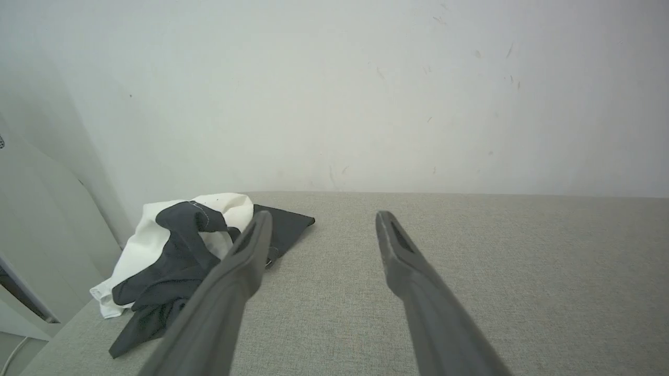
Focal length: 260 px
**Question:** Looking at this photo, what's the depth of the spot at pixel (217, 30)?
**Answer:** 0.565 m.

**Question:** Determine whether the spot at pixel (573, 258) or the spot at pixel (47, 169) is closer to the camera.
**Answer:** The spot at pixel (573, 258).

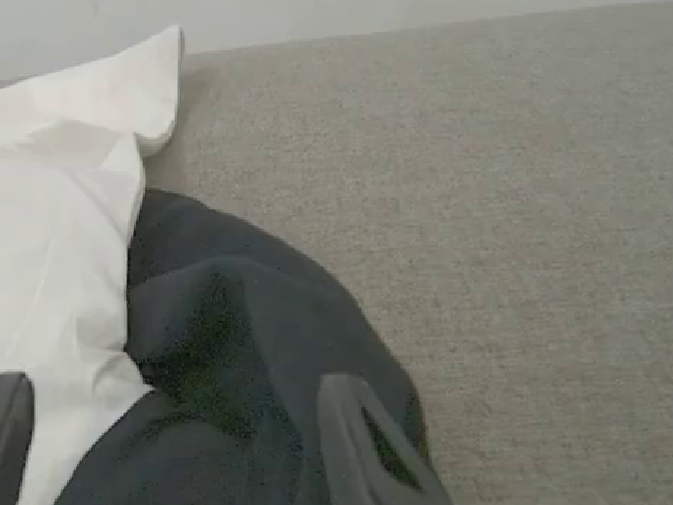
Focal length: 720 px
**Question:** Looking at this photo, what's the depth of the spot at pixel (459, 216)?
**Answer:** 0.254 m.

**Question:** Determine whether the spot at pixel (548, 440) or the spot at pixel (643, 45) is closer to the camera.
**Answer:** The spot at pixel (548, 440).

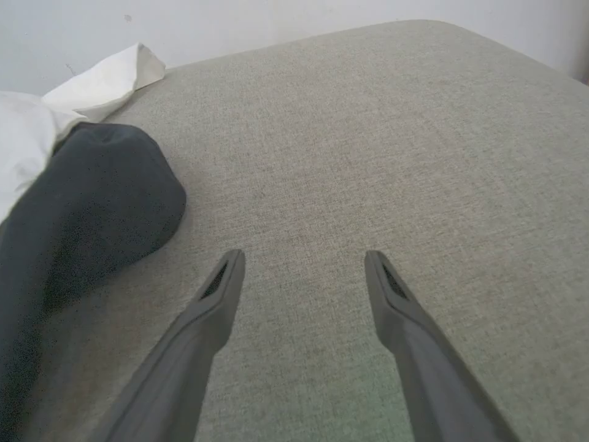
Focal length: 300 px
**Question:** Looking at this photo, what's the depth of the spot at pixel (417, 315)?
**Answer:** 0.077 m.

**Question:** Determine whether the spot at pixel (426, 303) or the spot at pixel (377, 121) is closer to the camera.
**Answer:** The spot at pixel (426, 303).

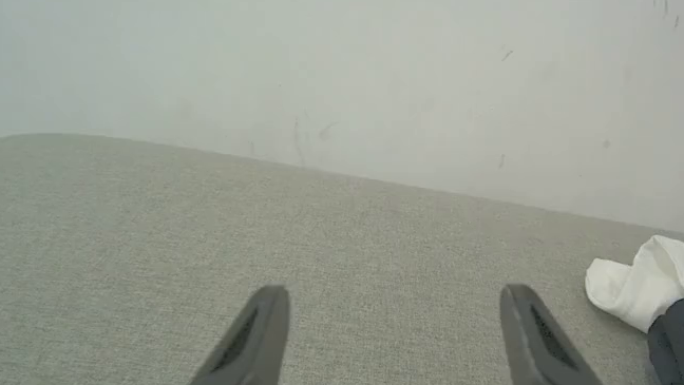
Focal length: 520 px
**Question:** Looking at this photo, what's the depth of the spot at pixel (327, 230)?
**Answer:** 0.388 m.

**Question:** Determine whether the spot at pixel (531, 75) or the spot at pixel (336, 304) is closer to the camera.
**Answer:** The spot at pixel (336, 304).

